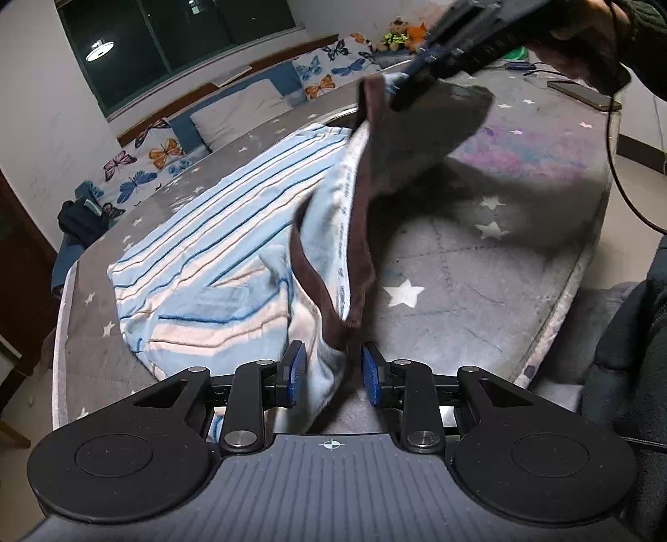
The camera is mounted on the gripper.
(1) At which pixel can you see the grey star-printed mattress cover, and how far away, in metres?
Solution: 459,271, 0.19 m
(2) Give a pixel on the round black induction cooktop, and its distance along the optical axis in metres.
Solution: not in the image
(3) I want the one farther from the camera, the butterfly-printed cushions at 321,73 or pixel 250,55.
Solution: pixel 250,55
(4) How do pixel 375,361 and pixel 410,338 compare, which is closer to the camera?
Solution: pixel 375,361
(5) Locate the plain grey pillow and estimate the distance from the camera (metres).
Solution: 238,113, 1.60 m
